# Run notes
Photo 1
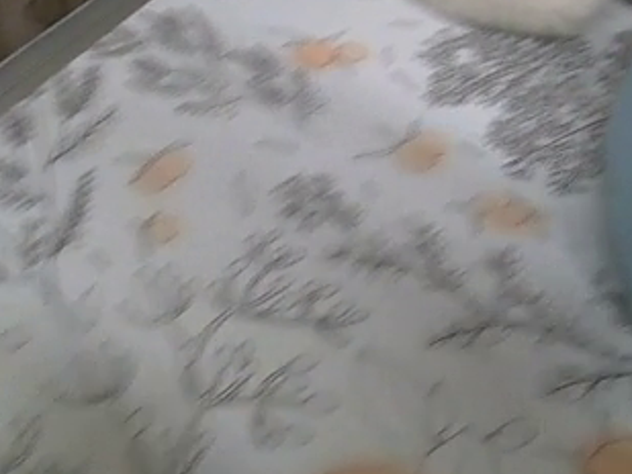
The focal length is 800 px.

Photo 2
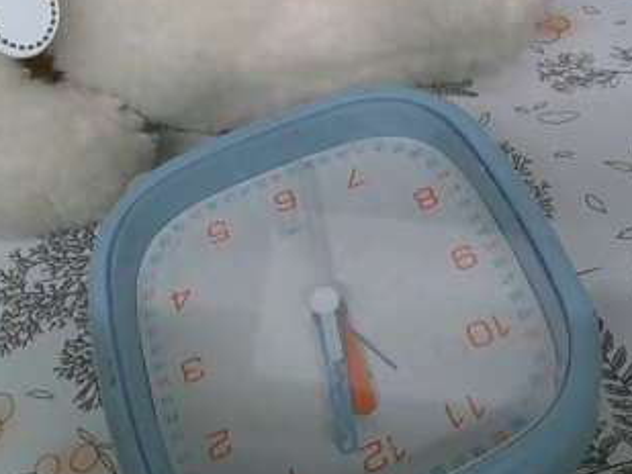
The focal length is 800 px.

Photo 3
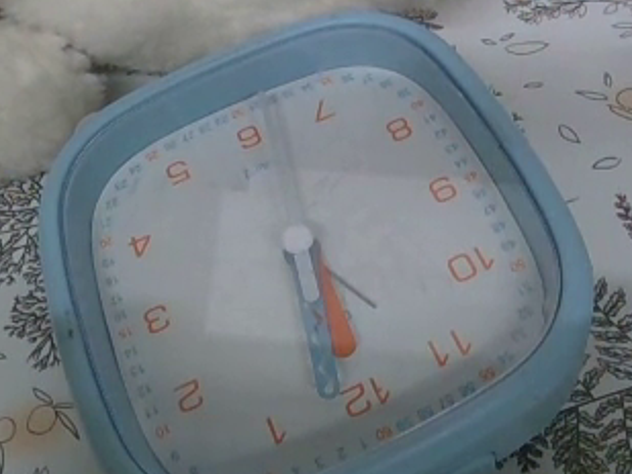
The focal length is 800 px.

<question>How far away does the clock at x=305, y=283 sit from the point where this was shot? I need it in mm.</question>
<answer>approx. 146mm</answer>
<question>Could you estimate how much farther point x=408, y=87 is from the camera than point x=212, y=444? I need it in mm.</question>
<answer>approx. 24mm</answer>
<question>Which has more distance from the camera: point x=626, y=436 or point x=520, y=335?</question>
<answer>point x=626, y=436</answer>
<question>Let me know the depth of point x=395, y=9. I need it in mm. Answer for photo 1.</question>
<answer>approx. 251mm</answer>
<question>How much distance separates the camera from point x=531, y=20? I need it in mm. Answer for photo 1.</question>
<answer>approx. 230mm</answer>
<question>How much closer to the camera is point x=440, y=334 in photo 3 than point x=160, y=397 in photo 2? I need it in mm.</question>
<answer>22mm</answer>
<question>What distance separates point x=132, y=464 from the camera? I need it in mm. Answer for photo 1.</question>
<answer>approx. 165mm</answer>
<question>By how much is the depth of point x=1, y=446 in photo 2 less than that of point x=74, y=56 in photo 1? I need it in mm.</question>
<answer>34mm</answer>
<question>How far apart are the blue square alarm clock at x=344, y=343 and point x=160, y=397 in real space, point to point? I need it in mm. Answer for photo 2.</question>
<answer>approx. 37mm</answer>
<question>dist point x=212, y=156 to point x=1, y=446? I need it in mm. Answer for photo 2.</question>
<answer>approx. 90mm</answer>
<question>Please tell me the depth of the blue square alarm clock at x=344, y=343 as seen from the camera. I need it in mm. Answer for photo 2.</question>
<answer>approx. 157mm</answer>
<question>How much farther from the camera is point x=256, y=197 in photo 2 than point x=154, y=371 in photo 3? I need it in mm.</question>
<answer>32mm</answer>
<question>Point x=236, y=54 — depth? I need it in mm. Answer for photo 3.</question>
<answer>approx. 162mm</answer>
